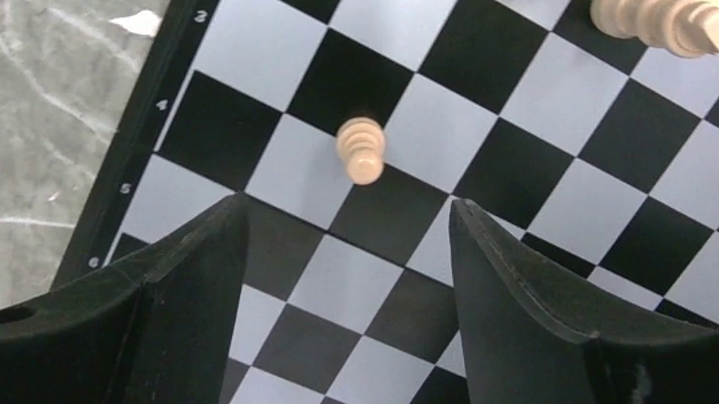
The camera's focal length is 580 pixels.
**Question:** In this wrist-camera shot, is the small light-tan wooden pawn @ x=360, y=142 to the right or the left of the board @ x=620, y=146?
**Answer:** Left.

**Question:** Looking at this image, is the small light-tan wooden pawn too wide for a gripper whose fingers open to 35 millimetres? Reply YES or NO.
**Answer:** NO.

